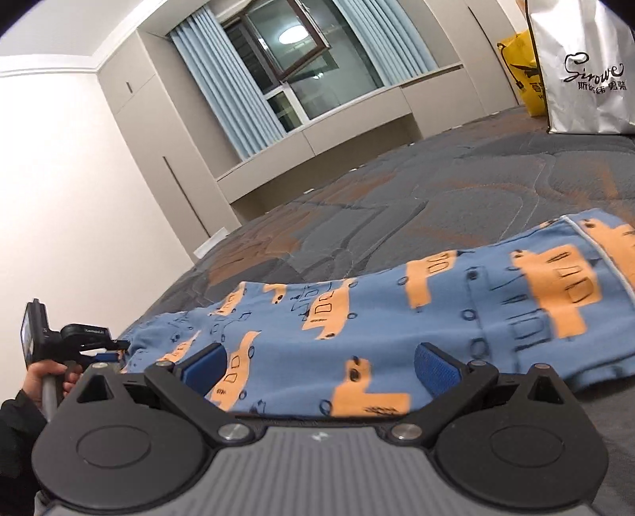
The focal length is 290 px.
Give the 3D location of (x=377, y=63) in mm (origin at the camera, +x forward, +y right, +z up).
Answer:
(1737, 397, 1538)

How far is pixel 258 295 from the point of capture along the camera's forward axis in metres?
0.372

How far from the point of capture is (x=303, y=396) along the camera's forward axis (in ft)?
0.578

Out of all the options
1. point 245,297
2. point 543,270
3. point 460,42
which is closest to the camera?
point 543,270

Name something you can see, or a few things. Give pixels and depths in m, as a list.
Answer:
- pants (397, 317): 0.205 m

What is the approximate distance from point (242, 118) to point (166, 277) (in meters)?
1.356

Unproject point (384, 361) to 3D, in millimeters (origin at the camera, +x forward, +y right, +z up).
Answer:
(171, 37, -53)

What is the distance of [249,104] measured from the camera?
1.997 m

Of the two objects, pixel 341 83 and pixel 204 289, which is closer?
pixel 204 289

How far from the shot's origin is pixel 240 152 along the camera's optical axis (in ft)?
7.135

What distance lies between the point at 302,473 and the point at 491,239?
0.884ft

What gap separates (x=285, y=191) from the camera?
2.225m

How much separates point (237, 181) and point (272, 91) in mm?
951

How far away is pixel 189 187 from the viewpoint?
1906 millimetres

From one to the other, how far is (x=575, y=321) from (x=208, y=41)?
9.099 feet

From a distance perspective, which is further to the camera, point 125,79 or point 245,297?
point 125,79

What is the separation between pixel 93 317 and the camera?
1.277 meters

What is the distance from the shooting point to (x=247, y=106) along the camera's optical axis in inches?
78.88
